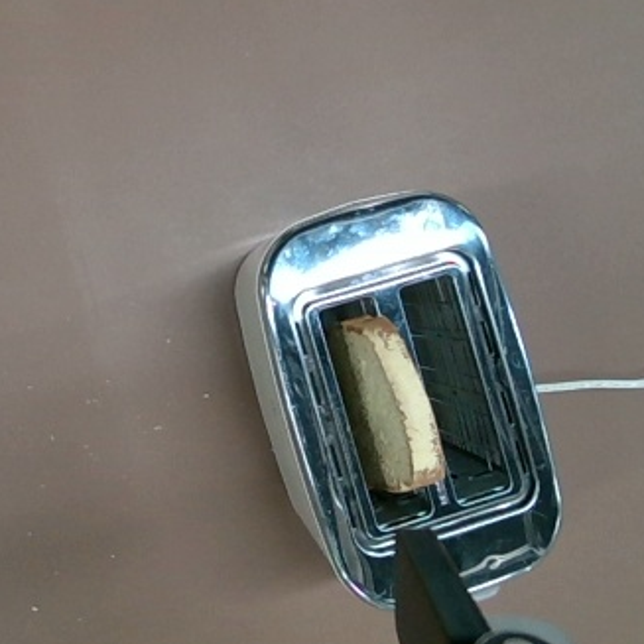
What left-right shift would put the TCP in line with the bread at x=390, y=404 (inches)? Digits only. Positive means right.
4.3
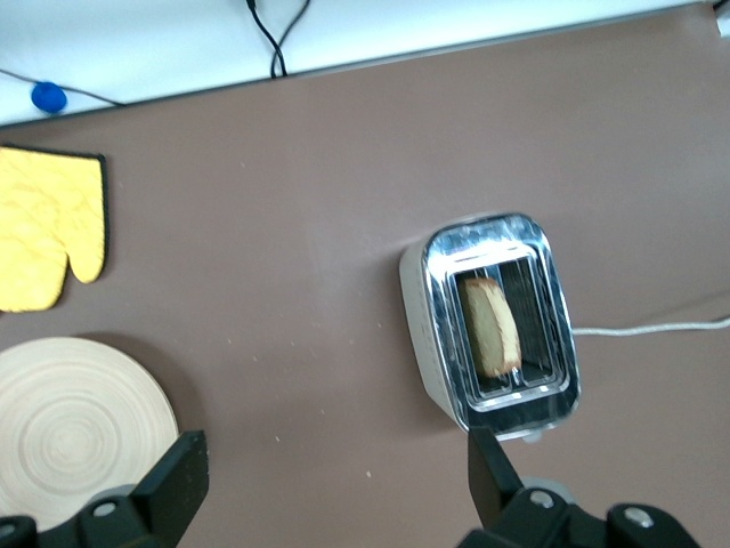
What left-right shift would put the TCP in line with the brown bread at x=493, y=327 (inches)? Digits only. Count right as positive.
5.6
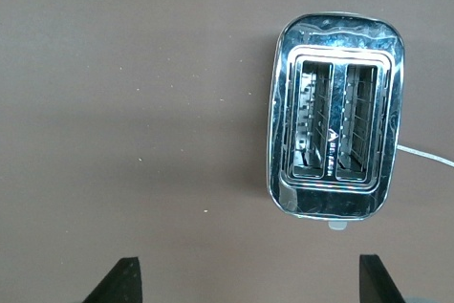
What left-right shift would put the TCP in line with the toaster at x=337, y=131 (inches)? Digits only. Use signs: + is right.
3.4
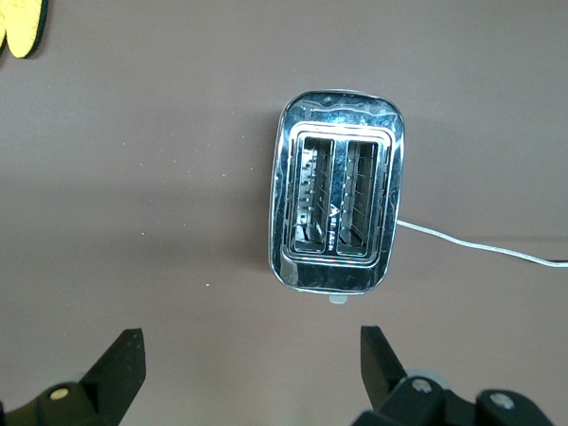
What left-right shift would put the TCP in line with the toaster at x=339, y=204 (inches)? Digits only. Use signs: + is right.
3.5
